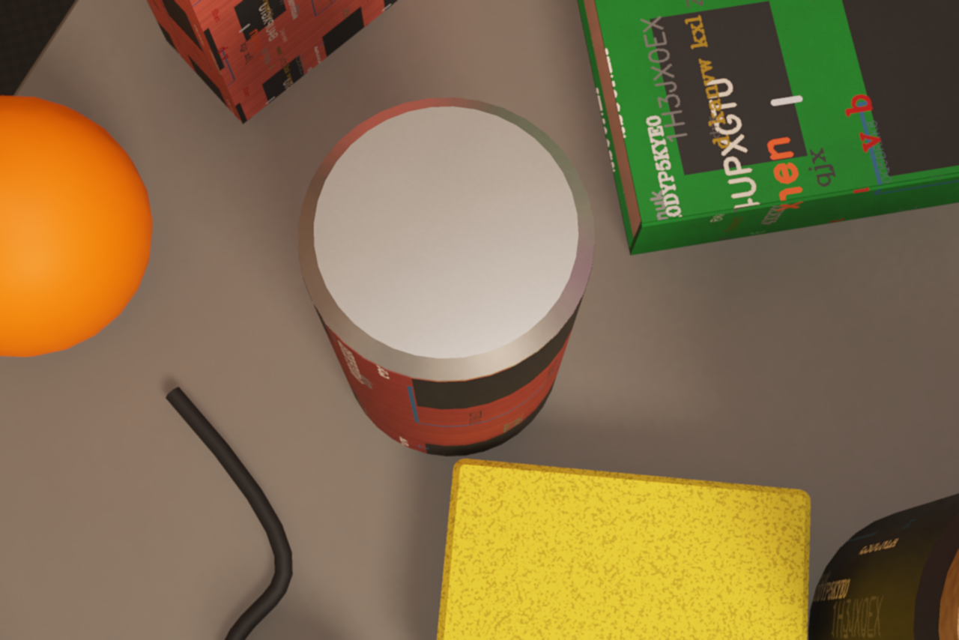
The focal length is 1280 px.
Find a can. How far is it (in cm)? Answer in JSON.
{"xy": [447, 269], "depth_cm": 27.7}
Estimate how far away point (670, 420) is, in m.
0.393
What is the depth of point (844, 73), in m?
0.390
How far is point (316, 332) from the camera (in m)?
0.399
